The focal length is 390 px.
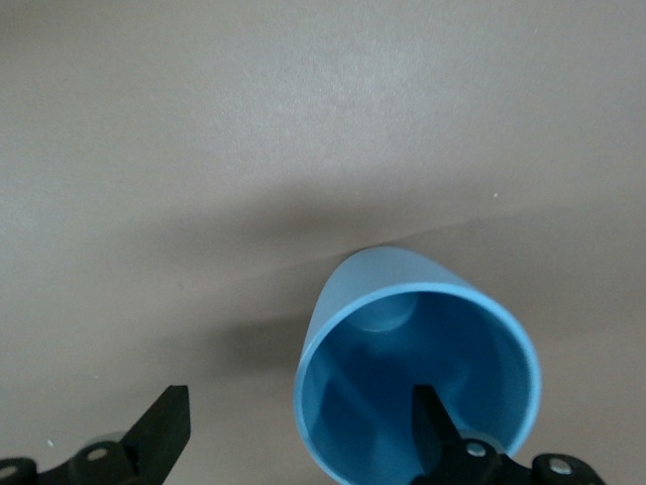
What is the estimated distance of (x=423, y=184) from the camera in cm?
20.8

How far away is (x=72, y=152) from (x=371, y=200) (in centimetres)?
16.1

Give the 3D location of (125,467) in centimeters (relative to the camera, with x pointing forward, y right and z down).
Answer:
(9.8, -5.1, 5.6)

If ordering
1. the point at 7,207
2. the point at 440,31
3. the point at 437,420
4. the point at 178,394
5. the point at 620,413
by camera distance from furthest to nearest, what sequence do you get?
the point at 620,413 > the point at 7,207 > the point at 440,31 > the point at 178,394 > the point at 437,420

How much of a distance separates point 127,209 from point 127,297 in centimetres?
5.2

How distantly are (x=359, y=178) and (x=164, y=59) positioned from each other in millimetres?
115

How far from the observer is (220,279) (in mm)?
222

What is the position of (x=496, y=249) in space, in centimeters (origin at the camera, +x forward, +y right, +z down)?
(21.6, 9.4, 0.1)

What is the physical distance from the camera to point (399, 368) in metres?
0.206

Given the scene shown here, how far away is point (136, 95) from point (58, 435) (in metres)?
0.218

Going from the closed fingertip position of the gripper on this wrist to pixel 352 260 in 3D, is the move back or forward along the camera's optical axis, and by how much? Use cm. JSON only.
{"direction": "forward", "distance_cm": 3.9}

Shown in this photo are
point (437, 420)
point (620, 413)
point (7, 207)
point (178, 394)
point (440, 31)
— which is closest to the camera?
point (437, 420)

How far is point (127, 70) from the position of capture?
19.5cm

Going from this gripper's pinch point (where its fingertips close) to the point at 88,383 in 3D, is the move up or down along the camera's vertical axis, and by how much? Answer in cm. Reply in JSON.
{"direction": "down", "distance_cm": 2.2}

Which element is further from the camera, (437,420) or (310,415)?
(310,415)

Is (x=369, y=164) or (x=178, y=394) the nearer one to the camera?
(x=178, y=394)

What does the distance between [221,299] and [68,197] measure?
99mm

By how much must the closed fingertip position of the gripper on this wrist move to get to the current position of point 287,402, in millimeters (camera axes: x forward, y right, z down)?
(78, -14, 34)

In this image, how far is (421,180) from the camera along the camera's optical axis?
0.207 meters

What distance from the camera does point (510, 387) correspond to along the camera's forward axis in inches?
5.81

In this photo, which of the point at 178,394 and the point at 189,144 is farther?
the point at 189,144

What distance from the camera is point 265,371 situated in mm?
237

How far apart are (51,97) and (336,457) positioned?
21.8 cm

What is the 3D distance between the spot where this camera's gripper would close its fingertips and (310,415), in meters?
0.020

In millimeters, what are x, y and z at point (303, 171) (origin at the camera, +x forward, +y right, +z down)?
(207, -12, -40)

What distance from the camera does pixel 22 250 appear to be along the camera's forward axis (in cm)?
21.9

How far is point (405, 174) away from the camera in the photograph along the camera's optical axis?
0.207m
